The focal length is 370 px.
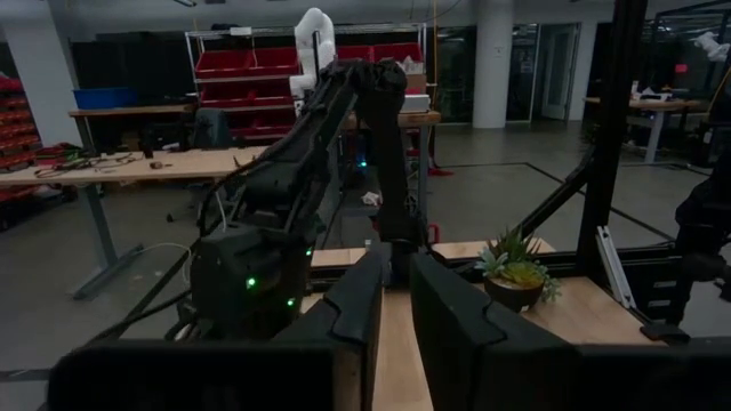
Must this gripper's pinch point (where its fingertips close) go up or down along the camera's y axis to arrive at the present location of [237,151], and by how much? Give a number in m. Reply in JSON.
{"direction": "up", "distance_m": 0.447}

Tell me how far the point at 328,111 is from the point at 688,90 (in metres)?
6.032

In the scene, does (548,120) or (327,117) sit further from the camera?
(548,120)

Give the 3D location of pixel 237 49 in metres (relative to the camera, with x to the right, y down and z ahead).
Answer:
(-1.734, -2.094, 4.851)

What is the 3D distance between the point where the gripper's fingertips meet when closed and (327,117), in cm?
33.3

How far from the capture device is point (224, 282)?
0.303 meters

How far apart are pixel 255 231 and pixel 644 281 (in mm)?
784

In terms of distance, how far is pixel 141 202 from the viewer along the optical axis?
14.210ft

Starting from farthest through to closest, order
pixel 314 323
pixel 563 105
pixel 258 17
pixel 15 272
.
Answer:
pixel 563 105
pixel 258 17
pixel 15 272
pixel 314 323

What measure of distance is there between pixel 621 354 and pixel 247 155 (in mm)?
2648

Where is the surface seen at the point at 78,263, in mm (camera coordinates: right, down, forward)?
(-2373, 450, 2990)

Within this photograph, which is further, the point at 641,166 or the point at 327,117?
the point at 641,166

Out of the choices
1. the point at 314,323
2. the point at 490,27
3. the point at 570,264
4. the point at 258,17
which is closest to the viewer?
the point at 314,323

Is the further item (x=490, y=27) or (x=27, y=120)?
(x=490, y=27)

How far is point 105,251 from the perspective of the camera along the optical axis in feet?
9.096

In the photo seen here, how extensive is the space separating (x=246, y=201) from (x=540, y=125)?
691.4cm

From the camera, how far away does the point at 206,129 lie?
3239 millimetres

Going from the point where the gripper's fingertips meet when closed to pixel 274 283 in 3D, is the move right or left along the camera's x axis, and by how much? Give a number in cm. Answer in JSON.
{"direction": "left", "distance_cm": 9.5}

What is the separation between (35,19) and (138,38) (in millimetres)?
1036

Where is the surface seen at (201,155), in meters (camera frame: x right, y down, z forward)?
(-1.210, -0.380, 2.672)

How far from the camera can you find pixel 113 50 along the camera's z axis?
181.06 inches

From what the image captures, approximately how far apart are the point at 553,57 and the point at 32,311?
7.025 m

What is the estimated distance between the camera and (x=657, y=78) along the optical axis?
504.2 centimetres

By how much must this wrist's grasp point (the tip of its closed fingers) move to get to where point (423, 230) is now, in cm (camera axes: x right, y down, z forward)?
(9.3, 2.2, 58.4)

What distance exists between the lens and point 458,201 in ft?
12.393

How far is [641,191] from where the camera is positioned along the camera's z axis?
12.535 ft

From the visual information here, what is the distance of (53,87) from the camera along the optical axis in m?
4.532
